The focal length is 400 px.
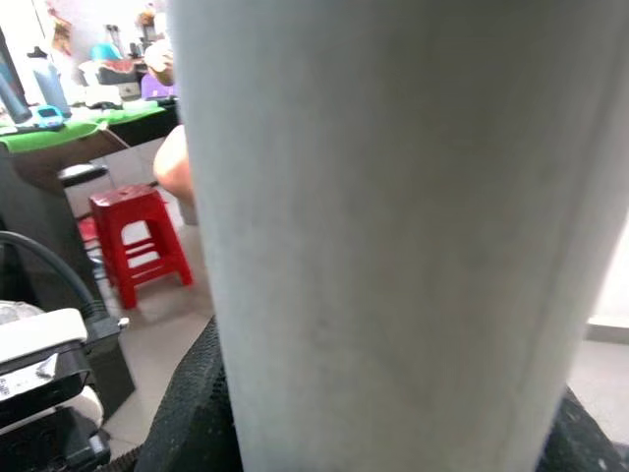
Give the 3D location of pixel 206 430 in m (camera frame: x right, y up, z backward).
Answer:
(-0.017, -0.031, -0.063)

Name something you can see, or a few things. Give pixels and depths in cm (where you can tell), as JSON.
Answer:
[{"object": "red stool", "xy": [142, 231]}, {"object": "leg", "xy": [392, 197], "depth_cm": 4.4}]

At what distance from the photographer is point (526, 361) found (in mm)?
53

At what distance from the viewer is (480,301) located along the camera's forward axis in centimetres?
4.8

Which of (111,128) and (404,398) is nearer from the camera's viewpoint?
(404,398)

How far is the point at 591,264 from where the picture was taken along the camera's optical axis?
5.1 centimetres

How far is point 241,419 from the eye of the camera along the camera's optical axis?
64 mm

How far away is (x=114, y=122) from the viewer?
89.4cm

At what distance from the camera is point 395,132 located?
1.65 inches

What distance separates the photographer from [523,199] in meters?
0.044

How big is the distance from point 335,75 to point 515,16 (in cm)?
1.8

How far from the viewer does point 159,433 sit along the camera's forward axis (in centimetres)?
6.2

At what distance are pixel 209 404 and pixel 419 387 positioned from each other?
3.3 centimetres

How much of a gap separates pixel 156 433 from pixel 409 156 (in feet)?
0.184

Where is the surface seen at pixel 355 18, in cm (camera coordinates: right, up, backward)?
(0.4, 2.1, -4.0)

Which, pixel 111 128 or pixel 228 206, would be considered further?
pixel 111 128
